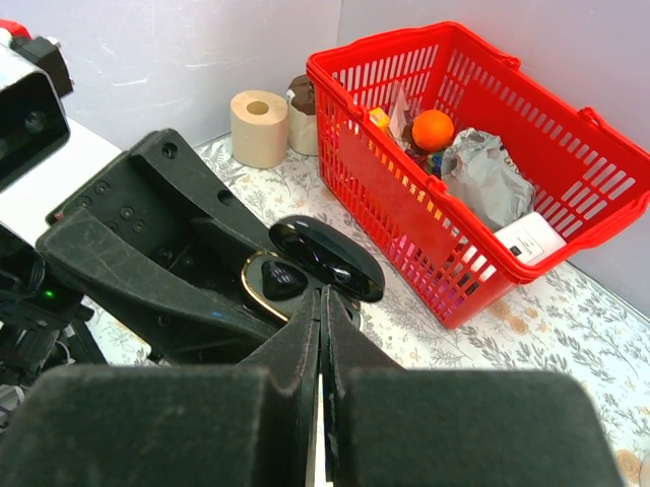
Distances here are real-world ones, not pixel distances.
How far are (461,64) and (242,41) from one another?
41.1 centimetres

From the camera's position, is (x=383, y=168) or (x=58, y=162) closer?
(x=58, y=162)

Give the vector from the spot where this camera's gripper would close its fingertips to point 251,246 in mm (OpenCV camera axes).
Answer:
(-32, -20, 30)

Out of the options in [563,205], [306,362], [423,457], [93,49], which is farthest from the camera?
[563,205]

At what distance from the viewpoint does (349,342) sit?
9.3 cm

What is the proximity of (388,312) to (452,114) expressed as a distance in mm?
416

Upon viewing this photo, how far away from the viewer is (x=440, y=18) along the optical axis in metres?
0.72

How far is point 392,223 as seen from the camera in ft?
1.99

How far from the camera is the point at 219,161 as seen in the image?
0.78 metres

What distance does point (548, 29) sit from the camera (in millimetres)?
601

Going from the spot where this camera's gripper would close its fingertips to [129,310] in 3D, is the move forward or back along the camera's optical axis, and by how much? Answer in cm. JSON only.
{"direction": "forward", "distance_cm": 2.5}

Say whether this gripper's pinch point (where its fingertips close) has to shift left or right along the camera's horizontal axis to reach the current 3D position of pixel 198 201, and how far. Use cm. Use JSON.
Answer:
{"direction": "left", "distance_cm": 5.6}

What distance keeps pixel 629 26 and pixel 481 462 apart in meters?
0.71

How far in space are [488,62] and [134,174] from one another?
2.206ft

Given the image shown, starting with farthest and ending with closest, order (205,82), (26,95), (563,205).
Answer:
(205,82)
(563,205)
(26,95)

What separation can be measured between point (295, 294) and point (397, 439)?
13.1 centimetres

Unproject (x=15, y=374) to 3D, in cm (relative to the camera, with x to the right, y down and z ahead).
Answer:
(-33.3, 13.7, 42.5)

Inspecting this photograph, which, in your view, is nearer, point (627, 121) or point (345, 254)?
point (345, 254)

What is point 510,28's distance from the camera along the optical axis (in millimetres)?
641

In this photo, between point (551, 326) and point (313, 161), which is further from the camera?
point (313, 161)

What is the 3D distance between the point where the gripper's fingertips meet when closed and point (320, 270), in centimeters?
1.8

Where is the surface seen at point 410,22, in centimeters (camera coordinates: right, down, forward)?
(16.5, -43.6, 76.6)

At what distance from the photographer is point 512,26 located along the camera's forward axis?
63.7cm

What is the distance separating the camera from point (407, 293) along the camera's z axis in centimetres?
65.5

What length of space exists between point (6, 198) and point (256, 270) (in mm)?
104

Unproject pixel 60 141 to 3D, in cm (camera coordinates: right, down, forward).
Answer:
(-11.4, -4.6, 17.0)

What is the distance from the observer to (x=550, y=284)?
69.4 cm
